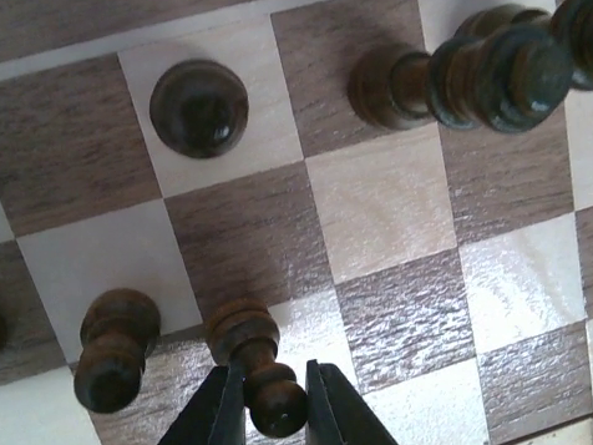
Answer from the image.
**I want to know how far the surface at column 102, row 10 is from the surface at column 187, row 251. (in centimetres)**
I get 5.0cm.

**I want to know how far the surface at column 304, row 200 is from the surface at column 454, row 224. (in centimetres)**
I get 3.6cm.

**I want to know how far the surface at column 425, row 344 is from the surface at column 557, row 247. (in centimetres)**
I get 4.0cm.

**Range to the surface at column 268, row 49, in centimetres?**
Approximately 9.7cm.

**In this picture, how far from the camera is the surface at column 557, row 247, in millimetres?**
About 121mm from the camera.

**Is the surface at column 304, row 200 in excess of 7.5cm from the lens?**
Yes.

